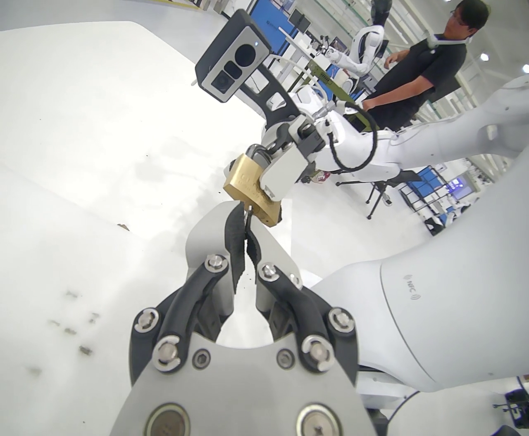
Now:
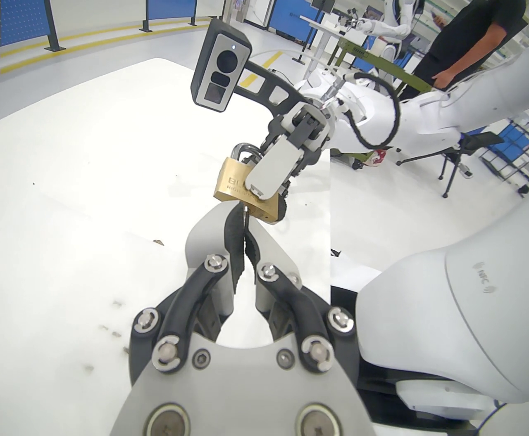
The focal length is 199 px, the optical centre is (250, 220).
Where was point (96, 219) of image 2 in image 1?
[46, 189]
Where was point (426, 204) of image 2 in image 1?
[354, 222]
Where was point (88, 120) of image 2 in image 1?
[45, 70]
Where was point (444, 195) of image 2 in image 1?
[368, 217]
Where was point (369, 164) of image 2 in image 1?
[315, 180]
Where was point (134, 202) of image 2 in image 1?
[95, 177]
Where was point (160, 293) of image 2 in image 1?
[121, 283]
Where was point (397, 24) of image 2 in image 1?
[359, 61]
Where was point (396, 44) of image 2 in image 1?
[355, 80]
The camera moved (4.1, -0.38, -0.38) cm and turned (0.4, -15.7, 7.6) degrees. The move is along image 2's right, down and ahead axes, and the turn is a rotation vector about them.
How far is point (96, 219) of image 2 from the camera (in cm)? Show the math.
Match in image 1: (46, 189)
Lens distortion: too large to triangulate
Depth ≈ 23.7 cm
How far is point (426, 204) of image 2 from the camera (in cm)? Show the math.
Match in image 1: (354, 222)
Lens distortion: too large to triangulate
Depth ≈ 209.1 cm
